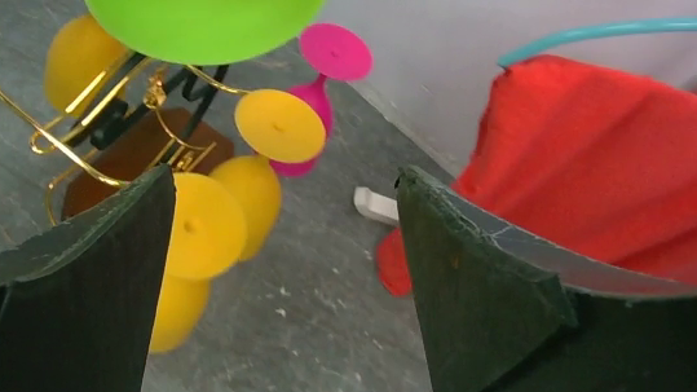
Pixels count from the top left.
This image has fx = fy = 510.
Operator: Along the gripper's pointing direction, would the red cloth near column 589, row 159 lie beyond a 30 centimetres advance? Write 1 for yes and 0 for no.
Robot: 0
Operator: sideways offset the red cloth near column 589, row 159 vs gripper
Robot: right: 25.8 centimetres
